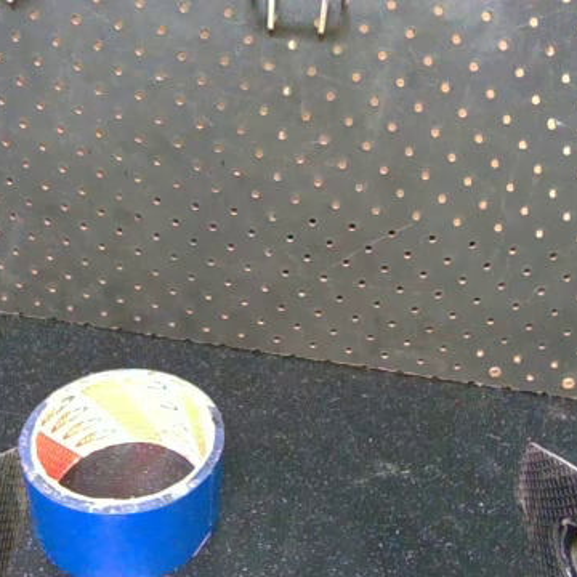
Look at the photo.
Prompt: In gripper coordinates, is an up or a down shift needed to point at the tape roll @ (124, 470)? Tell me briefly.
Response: Go down.

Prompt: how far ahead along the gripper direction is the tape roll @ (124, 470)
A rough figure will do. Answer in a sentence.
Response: In the gripper's forward direction, the gap from the tips to the tape roll @ (124, 470) measures 13 centimetres.

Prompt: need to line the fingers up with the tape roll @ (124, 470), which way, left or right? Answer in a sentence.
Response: With respect to the fingers, the tape roll @ (124, 470) is located on the left.

